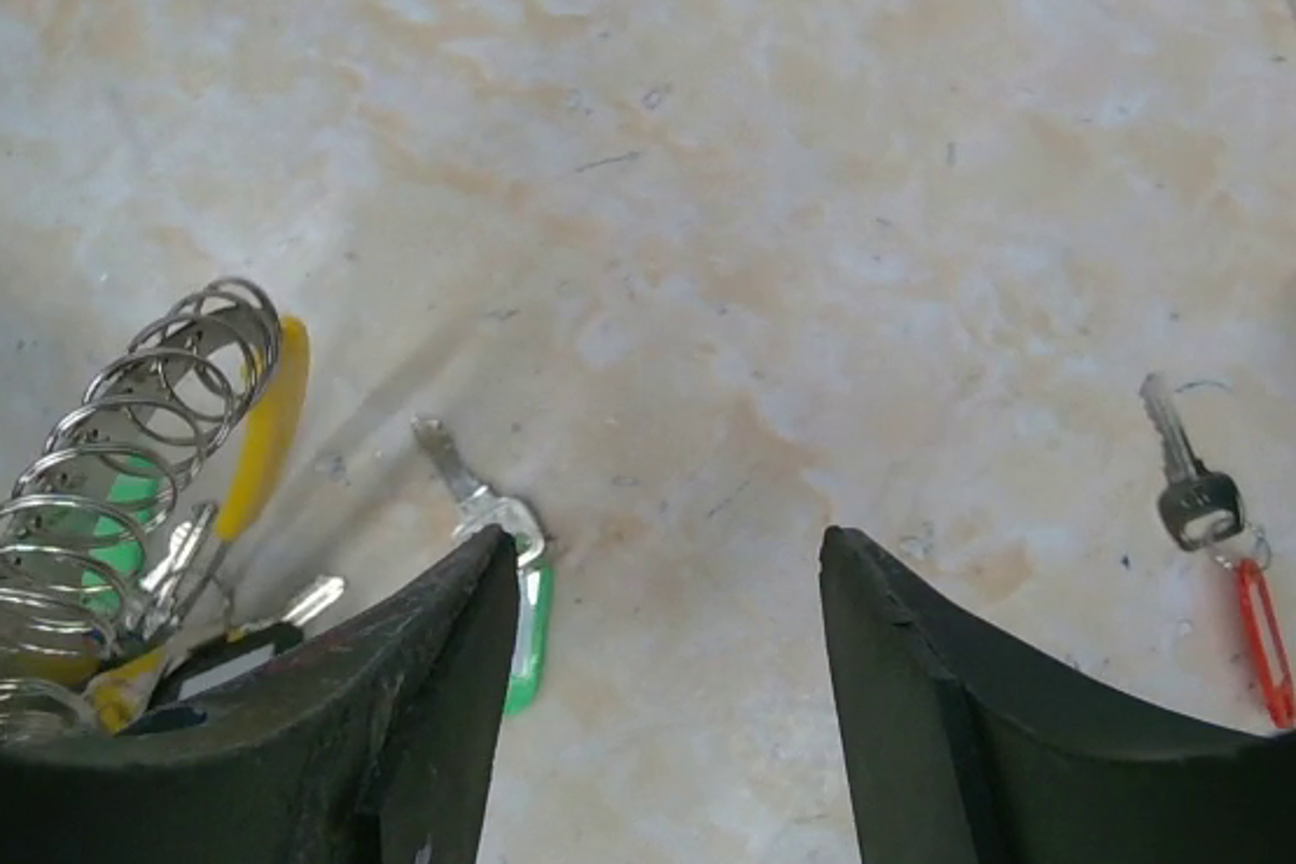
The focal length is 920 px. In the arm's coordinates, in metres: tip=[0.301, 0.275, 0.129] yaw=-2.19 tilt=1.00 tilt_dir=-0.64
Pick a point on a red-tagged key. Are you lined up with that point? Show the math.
Red-tagged key: at (1262, 626)
Where the gripper would land if lowered vertically: (661, 539)
Error right in the image ~ 0.172 m
Error up in the image ~ -0.024 m
Image right, in the arm's axes = (cos(yaw), sin(yaw)) = (cos(-2.19), sin(-2.19)) = (-0.580, -0.814)
Image up, in the arm's axes = (-sin(yaw), cos(yaw)) = (0.814, -0.580)
Move = error right * image right + error up * image up = 0.172 * (-0.580, -0.814) + (-0.024) * (0.814, -0.580) = (-0.119, -0.126) m
Goal = tip + move = (0.301, 0.275) + (-0.119, -0.126) = (0.182, 0.149) m
Distance to move = sqrt((-0.119)**2 + (-0.126)**2) = 0.173 m
Lined up (within 0.02 m)? 0.173 >= 0.02, so no
